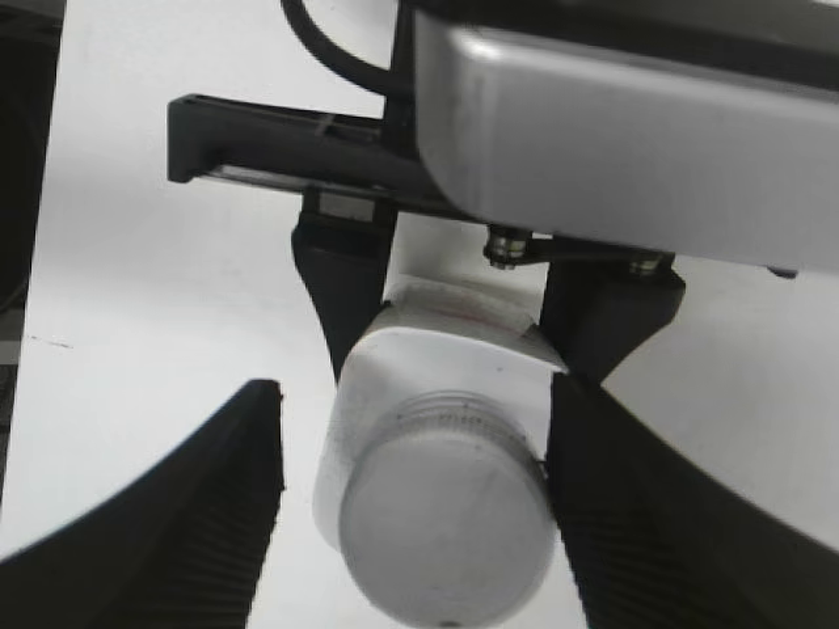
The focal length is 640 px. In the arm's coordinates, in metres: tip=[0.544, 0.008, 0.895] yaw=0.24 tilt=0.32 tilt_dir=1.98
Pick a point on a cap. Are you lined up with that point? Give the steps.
Cap: at (446, 528)
Spot straight below the gripper: (416, 425)
Gap right in the image ≈ 0.006 m
Gap up in the image ≈ -0.014 m
Image right, in the arm's axes = (cos(yaw), sin(yaw)) = (cos(0.24), sin(0.24)) = (0.971, 0.238)
Image up, in the arm's axes = (-sin(yaw), cos(yaw)) = (-0.238, 0.971)
Move = gap right × image right + gap up × image up = 0.006 × (0.971, 0.238) + (-0.014) × (-0.238, 0.971) = (0.009, -0.012) m
Target = tip + move = (0.544, 0.008) + (0.009, -0.012) = (0.553, -0.004) m
Distance to move = √(0.009² + (-0.012)²) = 0.015 m
Lined up (within 0.02 m)? 0.015 < 0.02, so yes
